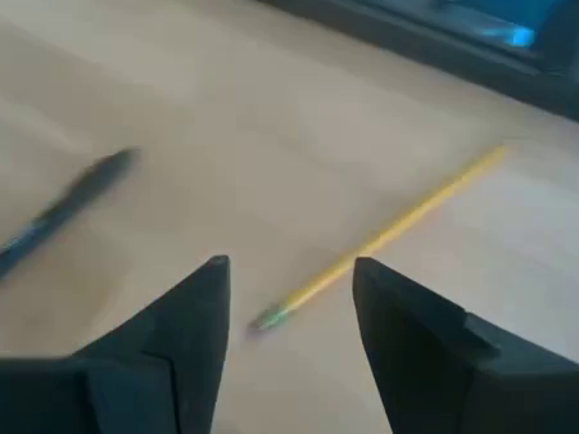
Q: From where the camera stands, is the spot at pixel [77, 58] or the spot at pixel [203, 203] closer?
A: spot at pixel [203, 203]
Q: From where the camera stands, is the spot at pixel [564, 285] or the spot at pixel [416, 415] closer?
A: spot at pixel [416, 415]
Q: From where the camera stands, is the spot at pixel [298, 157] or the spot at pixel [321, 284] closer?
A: spot at pixel [321, 284]
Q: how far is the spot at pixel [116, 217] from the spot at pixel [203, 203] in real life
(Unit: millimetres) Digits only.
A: 49
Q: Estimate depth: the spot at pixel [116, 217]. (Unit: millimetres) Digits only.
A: 223
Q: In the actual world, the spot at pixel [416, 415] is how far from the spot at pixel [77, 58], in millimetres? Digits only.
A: 298
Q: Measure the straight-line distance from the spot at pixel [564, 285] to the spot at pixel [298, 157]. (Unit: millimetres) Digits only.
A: 149
